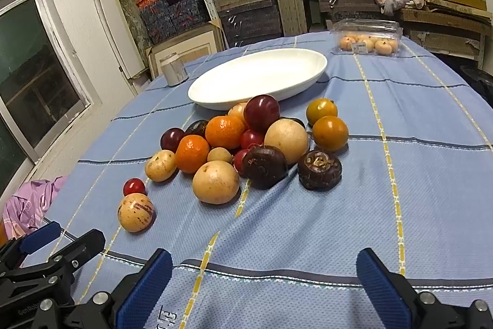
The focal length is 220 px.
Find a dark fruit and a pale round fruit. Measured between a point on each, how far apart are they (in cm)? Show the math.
Dark fruit: at (264, 162), depth: about 20.0 cm
Pale round fruit: at (215, 182), depth: about 20.3 cm
Difference in the image plane: about 4.8 cm
Depth difference = 20.3 - 20.0 = 0.3 cm
Distance = sqrt(difference in the image plane^2 + depth difference^2) = sqrt(4.8^2 + 0.3^2) = 4.8 cm
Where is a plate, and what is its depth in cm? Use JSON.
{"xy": [282, 73], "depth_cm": 40.0}
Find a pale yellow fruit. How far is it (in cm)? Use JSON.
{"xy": [136, 210], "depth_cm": 21.1}
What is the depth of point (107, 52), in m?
1.077
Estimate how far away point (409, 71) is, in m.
0.328
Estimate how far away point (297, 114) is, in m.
0.299
